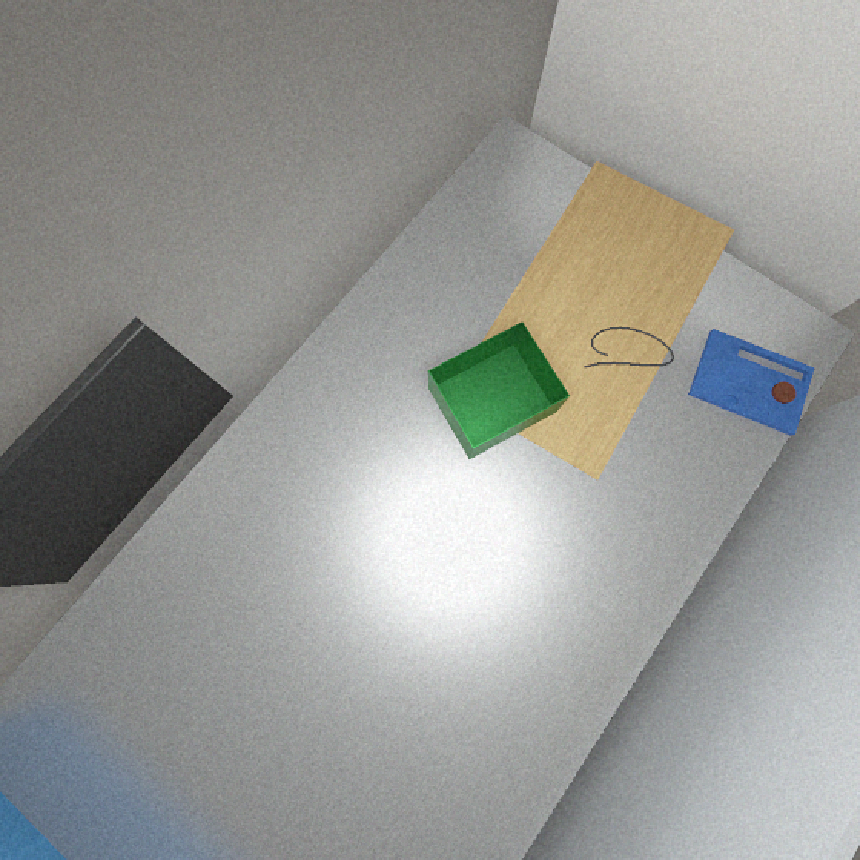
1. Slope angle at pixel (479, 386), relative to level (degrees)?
0
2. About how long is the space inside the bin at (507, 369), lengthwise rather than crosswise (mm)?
199
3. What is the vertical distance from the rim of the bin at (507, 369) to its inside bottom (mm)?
110
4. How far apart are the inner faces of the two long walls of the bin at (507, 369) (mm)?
164
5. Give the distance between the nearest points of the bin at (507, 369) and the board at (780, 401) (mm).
272
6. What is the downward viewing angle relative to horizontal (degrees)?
77
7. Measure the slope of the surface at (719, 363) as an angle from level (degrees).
0
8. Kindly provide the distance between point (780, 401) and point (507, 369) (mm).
543
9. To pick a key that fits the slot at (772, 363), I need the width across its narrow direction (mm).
25
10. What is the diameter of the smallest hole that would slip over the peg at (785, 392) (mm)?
44
